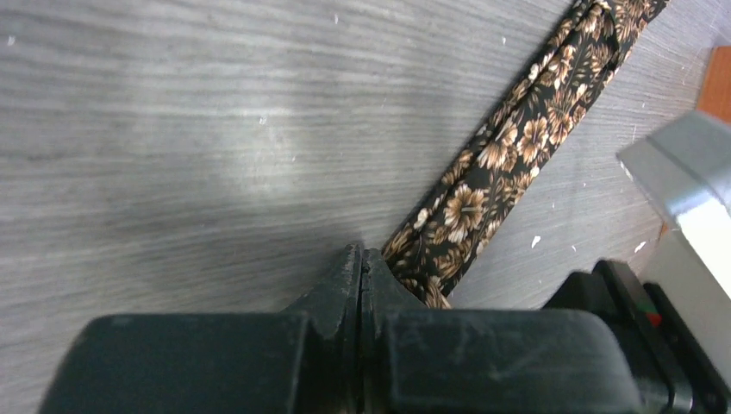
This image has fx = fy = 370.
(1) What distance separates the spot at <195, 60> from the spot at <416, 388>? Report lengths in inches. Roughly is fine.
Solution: ~4 in
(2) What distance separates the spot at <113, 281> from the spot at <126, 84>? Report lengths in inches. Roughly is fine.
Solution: ~2 in
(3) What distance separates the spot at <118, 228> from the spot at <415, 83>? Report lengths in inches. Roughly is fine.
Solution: ~5 in
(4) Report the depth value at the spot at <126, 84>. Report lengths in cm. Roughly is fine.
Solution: The camera is 9 cm from the spot at <126, 84>.
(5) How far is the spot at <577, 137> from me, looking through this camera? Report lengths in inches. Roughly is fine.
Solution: It's 10 in away.
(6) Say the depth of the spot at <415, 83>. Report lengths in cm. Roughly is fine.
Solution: The camera is 15 cm from the spot at <415, 83>.
